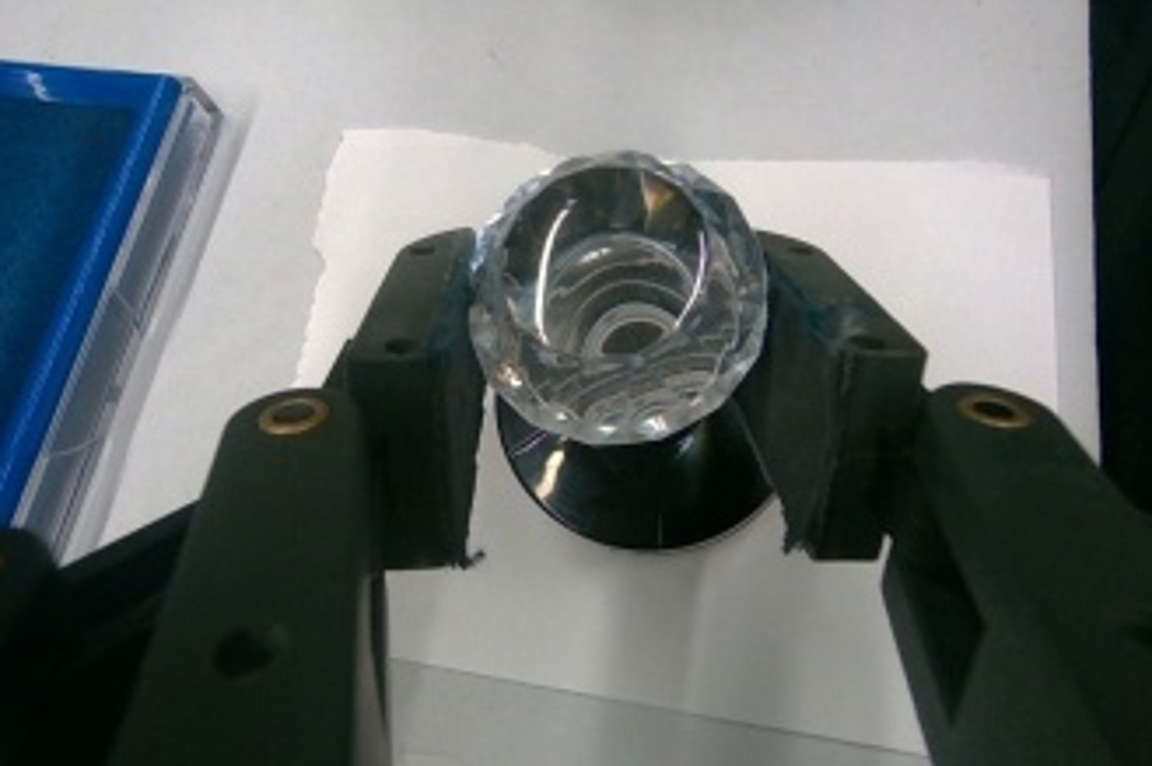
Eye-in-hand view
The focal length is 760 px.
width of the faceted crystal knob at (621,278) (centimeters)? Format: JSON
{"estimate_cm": 3.7}
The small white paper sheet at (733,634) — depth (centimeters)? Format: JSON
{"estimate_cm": 13.0}
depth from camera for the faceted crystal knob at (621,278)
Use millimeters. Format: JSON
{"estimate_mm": 98}
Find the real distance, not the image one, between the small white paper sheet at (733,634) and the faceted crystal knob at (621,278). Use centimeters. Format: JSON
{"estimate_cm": 7.0}
